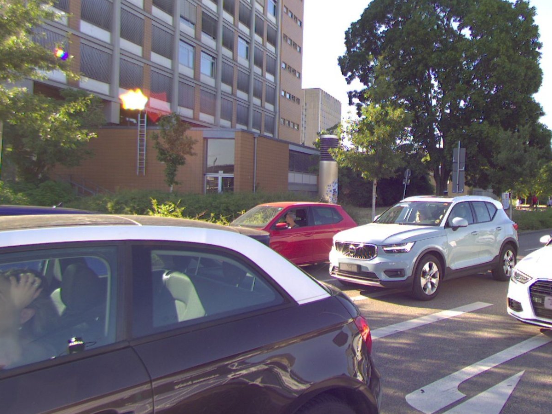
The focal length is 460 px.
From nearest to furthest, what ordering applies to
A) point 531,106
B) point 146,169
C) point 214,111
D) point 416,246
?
point 416,246 < point 146,169 < point 531,106 < point 214,111

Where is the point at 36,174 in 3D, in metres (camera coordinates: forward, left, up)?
(27.94, 13.58, 1.80)

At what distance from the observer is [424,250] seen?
6.73m

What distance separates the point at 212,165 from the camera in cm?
2964

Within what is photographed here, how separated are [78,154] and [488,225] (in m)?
24.5

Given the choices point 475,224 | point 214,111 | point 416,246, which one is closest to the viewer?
point 416,246

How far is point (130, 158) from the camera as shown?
30.0m

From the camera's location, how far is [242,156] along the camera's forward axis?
2785 cm

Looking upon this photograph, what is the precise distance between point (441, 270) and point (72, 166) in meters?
29.3

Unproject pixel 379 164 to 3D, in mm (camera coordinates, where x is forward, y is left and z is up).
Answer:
(15849, -3689, 1444)

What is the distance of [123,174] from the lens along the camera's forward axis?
30.3 metres

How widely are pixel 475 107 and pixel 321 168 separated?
1698 centimetres

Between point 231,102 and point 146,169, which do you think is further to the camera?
point 231,102

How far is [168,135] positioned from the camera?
22621 millimetres

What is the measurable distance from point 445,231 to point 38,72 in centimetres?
899

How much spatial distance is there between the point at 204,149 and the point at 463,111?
1885cm

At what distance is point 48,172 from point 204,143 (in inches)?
441

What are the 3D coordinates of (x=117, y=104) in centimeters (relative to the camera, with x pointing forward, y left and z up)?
(3508, 1146, 726)

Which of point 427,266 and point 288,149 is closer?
point 427,266

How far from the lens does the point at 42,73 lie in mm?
10461

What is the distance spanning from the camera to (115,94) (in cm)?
3462

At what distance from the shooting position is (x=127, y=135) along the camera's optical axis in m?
30.1

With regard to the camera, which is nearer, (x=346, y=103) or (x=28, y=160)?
(x=346, y=103)
